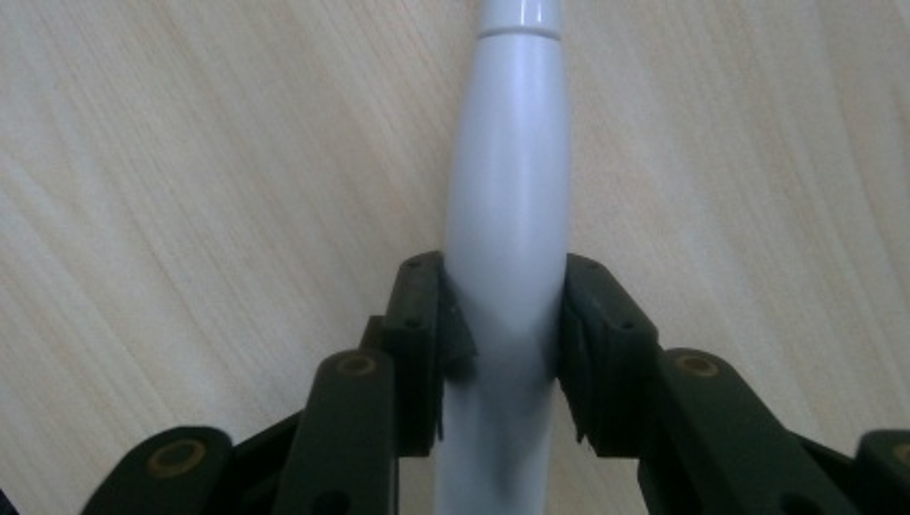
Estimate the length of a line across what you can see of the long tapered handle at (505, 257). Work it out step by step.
Actual size ≈ 2.3 cm
Edges: (445, 255), (565, 260)
Size in pixels = √((565 - 445)² + (260 - 255)²) = 120 px
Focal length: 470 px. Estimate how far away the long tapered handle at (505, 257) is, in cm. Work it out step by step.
Distance from the camera = focal length × actual size / size in pixels = 470 × 2.3 / 120 = 9.0 cm
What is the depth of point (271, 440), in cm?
6.6
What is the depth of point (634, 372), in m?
0.073
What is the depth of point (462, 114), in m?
0.090
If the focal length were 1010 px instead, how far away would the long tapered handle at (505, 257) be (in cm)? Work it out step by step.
Distance from the camera = focal length × actual size / size in pixels = 1010 × 2.3 / 120 = 19.4 cm
